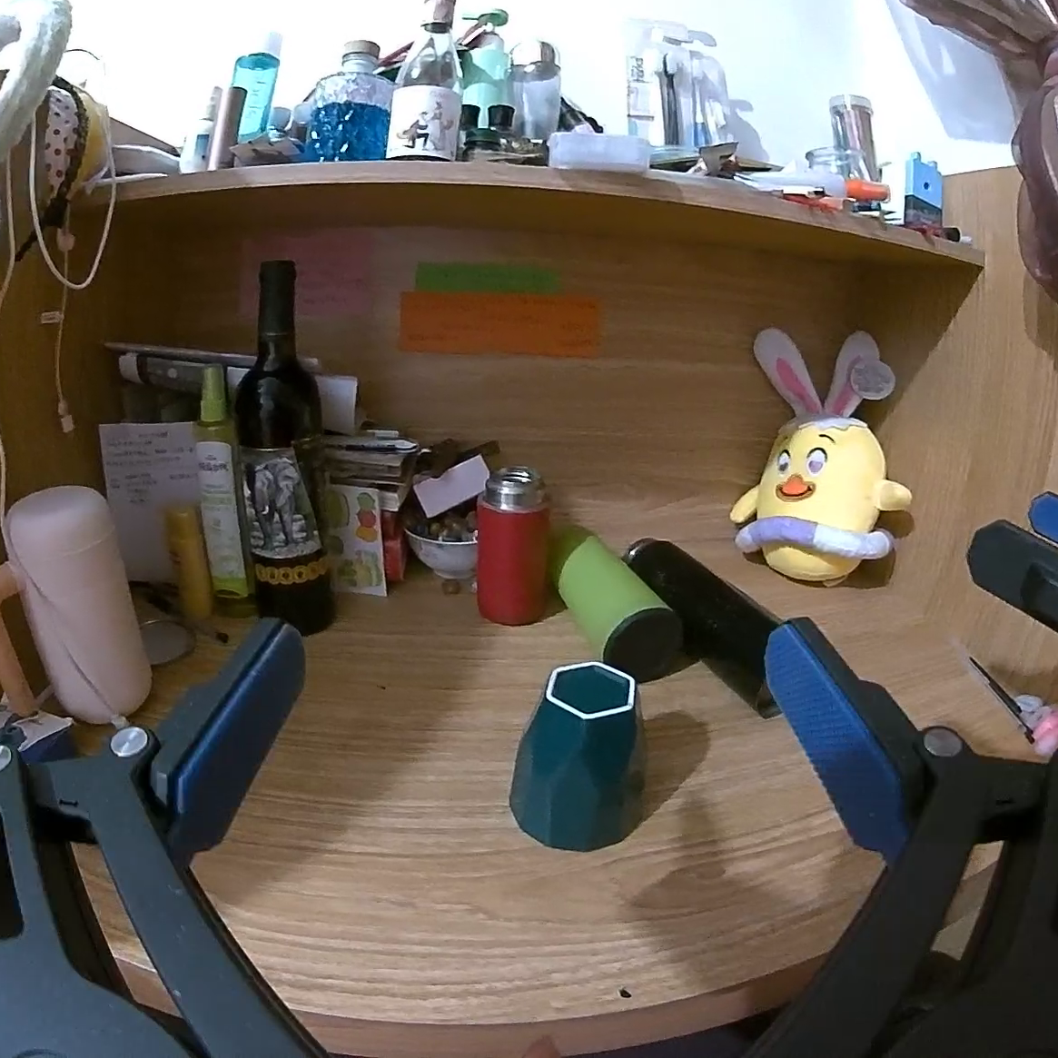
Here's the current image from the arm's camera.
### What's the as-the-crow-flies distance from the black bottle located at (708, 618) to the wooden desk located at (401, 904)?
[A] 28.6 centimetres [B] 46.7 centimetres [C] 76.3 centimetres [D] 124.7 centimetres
A

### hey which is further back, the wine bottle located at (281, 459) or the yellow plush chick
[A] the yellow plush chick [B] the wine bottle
A

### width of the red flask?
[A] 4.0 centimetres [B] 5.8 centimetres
B

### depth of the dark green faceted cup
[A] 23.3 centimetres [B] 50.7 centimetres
A

